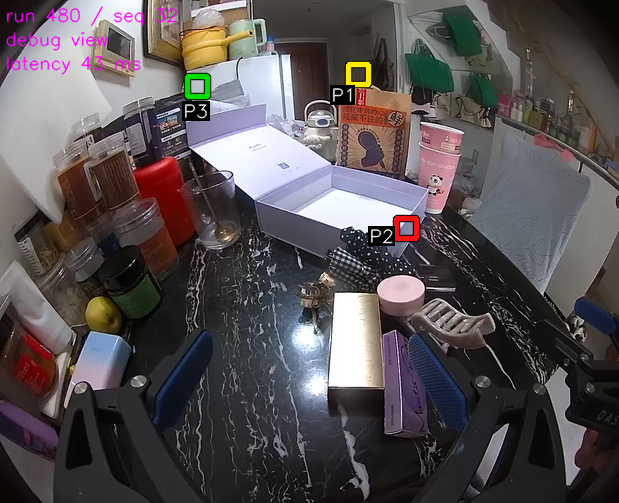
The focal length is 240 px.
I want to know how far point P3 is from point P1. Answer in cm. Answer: 238.8 cm
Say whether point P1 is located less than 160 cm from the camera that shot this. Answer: nope
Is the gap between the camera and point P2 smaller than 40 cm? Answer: yep
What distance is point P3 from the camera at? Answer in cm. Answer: 81.0 cm
